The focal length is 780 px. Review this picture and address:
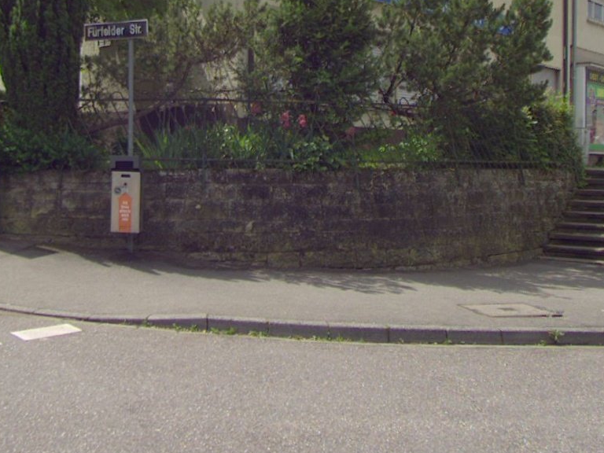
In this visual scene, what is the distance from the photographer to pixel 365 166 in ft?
33.5

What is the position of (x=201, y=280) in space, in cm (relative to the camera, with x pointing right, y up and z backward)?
(-104, -53, -804)

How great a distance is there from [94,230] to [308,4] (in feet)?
12.8

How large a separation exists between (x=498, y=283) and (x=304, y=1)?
4.05 m

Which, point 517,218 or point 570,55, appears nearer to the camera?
point 517,218

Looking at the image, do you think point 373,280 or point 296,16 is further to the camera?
point 296,16

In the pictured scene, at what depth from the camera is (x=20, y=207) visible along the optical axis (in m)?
9.70

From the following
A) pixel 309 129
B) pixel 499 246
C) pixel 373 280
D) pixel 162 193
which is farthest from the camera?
pixel 499 246

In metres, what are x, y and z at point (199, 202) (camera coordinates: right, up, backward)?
(-1.28, 0.28, -9.58)

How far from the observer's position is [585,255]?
12.7 metres

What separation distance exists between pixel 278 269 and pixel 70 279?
8.27ft

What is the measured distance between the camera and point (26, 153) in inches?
376

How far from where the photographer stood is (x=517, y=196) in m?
12.6

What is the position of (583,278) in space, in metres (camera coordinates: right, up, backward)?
(3.45, -0.59, -10.34)

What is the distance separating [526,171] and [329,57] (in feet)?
14.5

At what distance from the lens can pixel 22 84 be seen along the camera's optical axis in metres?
9.48

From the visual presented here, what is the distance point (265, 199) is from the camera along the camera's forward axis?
9724 mm

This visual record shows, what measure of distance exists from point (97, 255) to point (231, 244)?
165 centimetres

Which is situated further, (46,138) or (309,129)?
(309,129)

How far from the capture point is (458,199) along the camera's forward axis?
37.1 ft

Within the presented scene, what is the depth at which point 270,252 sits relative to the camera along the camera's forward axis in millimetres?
9646

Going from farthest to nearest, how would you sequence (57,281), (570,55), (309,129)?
(570,55)
(309,129)
(57,281)

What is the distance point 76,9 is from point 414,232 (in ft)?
16.9
